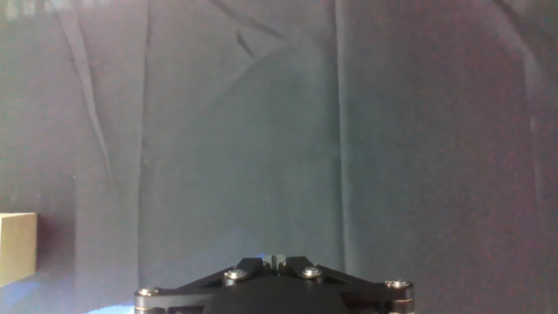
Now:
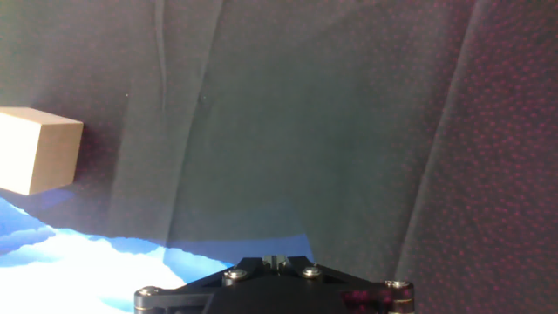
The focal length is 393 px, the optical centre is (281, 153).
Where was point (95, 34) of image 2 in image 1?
[34, 132]
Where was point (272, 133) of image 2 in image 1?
[212, 174]
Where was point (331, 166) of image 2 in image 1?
[268, 188]
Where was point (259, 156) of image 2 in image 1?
[206, 197]
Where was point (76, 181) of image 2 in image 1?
[38, 270]
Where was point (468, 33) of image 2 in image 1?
[340, 62]
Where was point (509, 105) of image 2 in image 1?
[385, 105]
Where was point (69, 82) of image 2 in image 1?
[16, 180]
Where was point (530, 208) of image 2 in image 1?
[427, 178]
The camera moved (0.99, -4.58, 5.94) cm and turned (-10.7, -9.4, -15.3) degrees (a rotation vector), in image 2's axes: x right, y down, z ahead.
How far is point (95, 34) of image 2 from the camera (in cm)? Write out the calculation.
In image 1: (34, 132)
Lens distortion: small
Without the rotation = (34, 132) rotated by (10.7, 9.4, 15.3) degrees = (131, 8)
Shift in x = 131 - 95 = 36 px
Pixels from centre = 131 - 281 = -150 px
Depth = (focal length * move right - pixels from centre * move ahead) / shift = (393 * 0.99 - (-150) * 5.94) / 36 = (389.07 - (-891)) / 36 = 1280.07 / 36 = 35.6 cm
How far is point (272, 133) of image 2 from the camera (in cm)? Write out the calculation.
In image 1: (212, 174)
Lens distortion: small
Without the rotation = (212, 174) rotated by (10.7, 9.4, 15.3) degrees = (283, 91)
Shift in y = 91 - 133 = -42 px
Pixels from centre = 91 - 153 = -62 px
Depth = (focal length * move down - pixels from centre * move ahead) / shift = (393 * (-4.58) - (-62) * 5.94) / (-42) = (-1799.94 - (-368.28)) / (-42) = -1431.66 / (-42) = 34.1 cm
